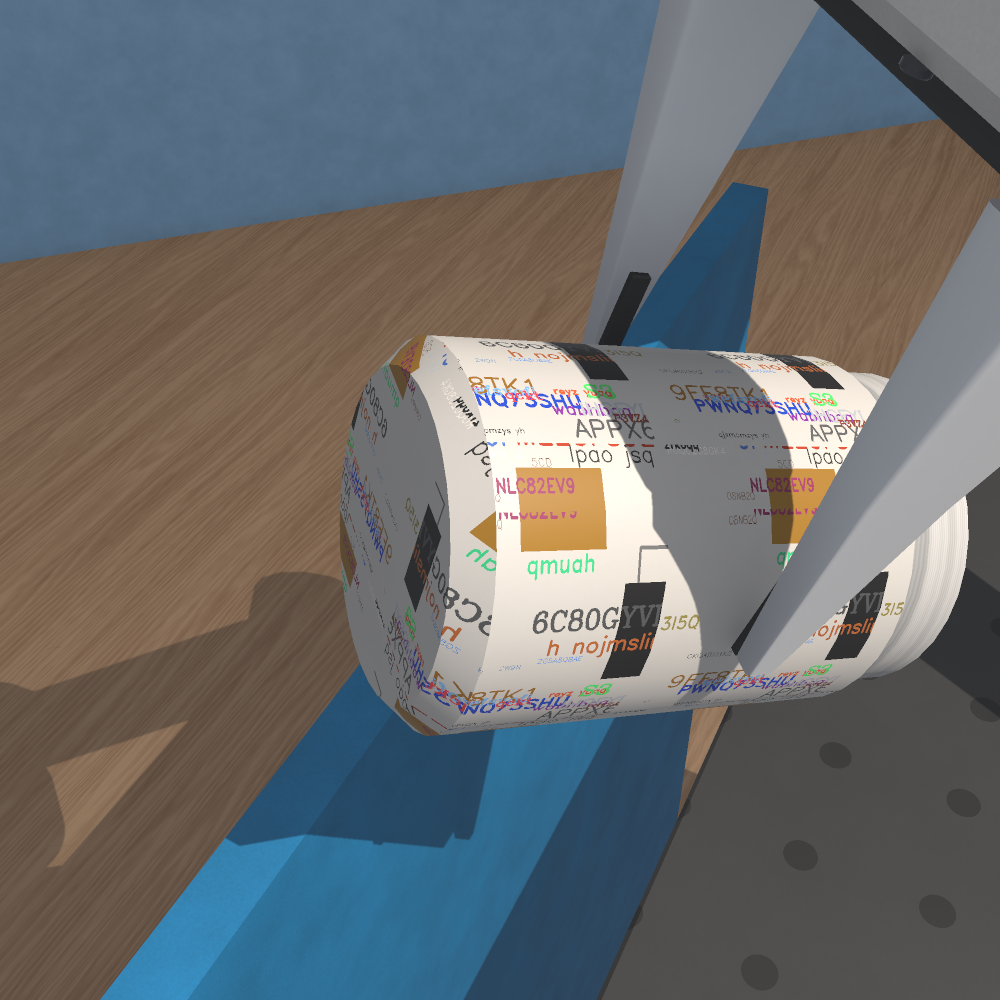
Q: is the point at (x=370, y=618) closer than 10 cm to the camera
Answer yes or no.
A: No.
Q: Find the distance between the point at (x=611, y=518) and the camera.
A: 19.8 cm.
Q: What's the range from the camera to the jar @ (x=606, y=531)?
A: 19.7 cm.
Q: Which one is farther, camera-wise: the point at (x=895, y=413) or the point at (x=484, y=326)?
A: The point at (x=484, y=326).
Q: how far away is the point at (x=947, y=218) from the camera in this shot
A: 241.5 cm.
